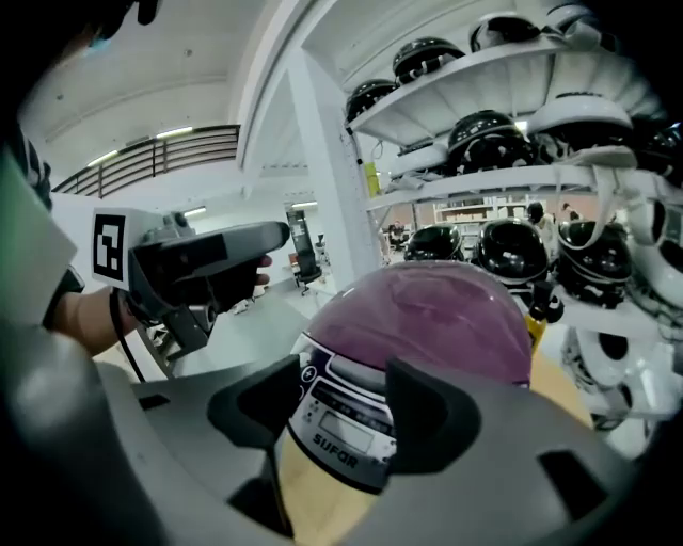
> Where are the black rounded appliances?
They are on the white shelves at the right.
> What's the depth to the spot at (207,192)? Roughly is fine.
around 245 cm
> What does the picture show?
A fisheye view past dark gripper jaws shows a shiny purple-topped appliance marked SUFAR, with shelves of black and white appliances to the right and a hand holding a device with a black-and-white marker to the left.
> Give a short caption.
Gripper at a purple-lidded appliance
